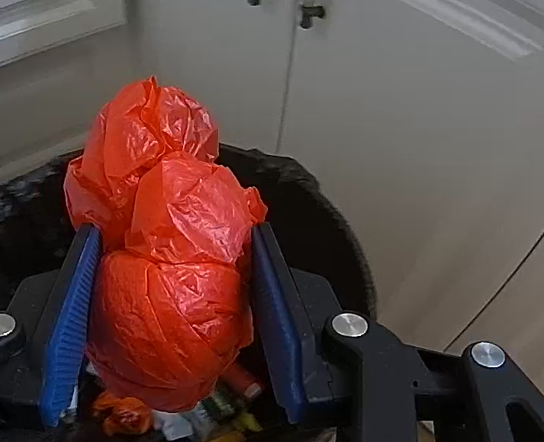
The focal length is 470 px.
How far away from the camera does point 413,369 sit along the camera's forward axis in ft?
0.25

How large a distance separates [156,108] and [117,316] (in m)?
0.06

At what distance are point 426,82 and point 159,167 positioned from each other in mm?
350

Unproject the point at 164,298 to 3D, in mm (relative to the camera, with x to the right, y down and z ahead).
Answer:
(-22, 17, 97)

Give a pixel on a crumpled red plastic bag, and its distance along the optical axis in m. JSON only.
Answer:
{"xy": [168, 239], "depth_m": 0.104}

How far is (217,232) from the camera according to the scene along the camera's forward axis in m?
0.11

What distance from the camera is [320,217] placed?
12.71 inches

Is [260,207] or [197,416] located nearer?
[260,207]

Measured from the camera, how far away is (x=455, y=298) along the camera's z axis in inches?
19.67

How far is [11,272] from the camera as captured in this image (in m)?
0.30

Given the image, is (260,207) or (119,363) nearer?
(119,363)

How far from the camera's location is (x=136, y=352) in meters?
0.10

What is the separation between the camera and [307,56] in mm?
492

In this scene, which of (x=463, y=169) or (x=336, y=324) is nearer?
(x=336, y=324)

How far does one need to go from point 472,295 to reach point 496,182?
0.462ft

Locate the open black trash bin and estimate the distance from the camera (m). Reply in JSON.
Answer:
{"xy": [336, 231], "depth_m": 0.312}

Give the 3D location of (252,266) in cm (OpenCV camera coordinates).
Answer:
(-0.4, 1.1, 11.2)

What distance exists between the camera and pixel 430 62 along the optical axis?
384 mm

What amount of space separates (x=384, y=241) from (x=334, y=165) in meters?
0.11
